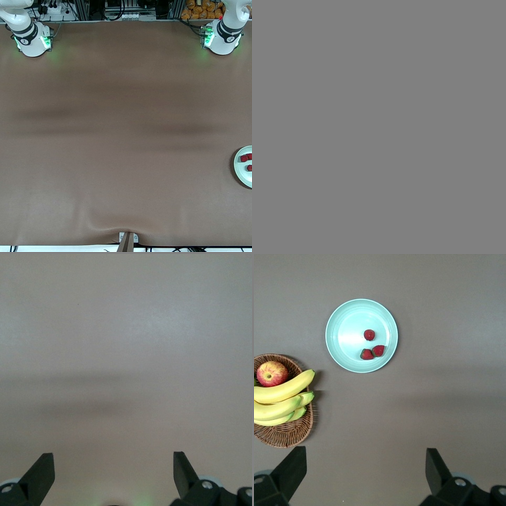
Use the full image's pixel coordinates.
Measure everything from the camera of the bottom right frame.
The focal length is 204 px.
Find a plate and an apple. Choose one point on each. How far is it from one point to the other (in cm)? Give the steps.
Plate: pixel (347, 322), depth ≈ 56.6 cm
Apple: pixel (272, 372), depth ≈ 52.7 cm
Offset across the image ≈ 23.7 cm
Depth offset = 56.6 − 52.7 = 3.9 cm
Total distance = √(offset across the image² + depth offset²) = √(23.7² + 3.9²) = 24.0 cm
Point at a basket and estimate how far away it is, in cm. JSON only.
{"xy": [278, 435], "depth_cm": 61.4}
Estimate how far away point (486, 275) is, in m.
0.543
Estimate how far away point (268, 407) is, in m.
0.514
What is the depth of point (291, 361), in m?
0.557
